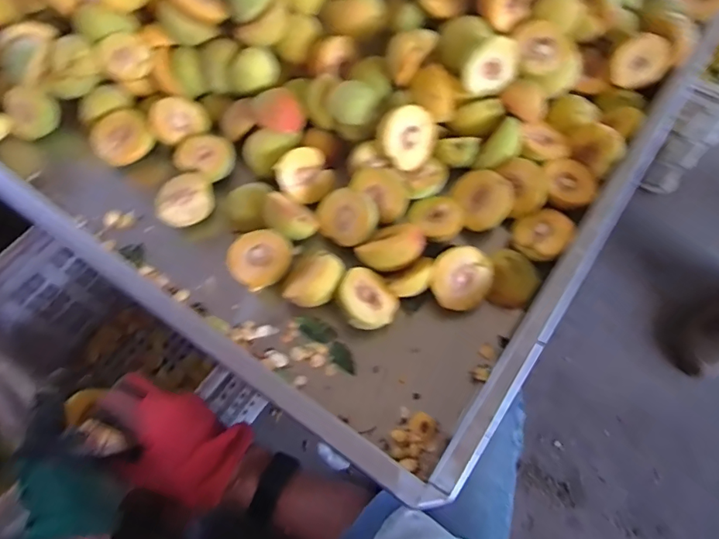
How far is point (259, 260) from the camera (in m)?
0.488
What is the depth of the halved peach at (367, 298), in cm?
48.1
